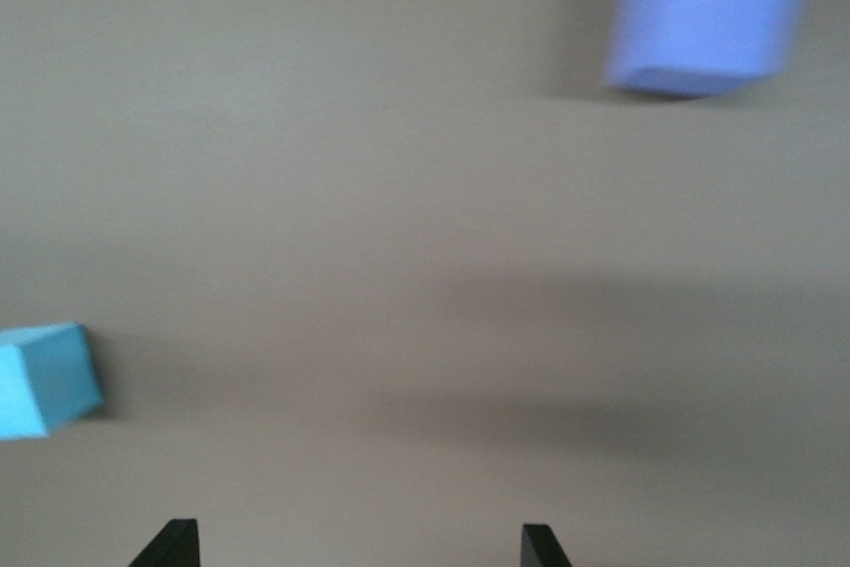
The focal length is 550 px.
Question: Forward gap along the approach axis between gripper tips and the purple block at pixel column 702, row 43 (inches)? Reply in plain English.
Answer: Estimated 4.5 inches.

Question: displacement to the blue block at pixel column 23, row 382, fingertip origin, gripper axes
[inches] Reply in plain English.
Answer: Approximately 9.0 inches to the left, 0.3 inches up and 7.3 inches forward.

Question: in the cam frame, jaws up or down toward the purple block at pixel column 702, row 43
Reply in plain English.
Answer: Up, as the camera sees it.

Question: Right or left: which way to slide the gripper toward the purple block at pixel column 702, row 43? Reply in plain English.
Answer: My answer: right.

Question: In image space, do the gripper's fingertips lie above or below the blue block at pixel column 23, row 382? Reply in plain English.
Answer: In the camera image, the gripper's fingertips are below the blue block at pixel column 23, row 382.

